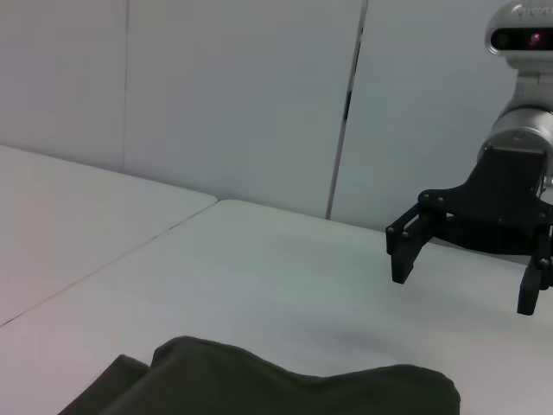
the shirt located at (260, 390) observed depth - 40.5 centimeters.
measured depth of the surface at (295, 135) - 81.1 centimeters.
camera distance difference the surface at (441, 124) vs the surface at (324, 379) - 32.1 centimeters.
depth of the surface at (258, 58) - 79.7 centimeters.
